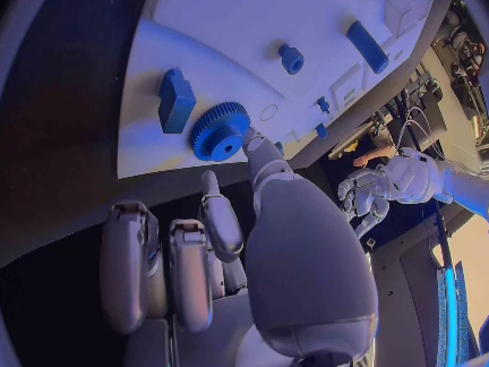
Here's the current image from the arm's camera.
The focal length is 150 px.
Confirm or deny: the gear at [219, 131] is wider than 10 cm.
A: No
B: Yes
A

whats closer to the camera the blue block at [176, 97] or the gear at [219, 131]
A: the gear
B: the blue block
B

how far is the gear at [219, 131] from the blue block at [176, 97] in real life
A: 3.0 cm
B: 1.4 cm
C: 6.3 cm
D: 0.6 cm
C

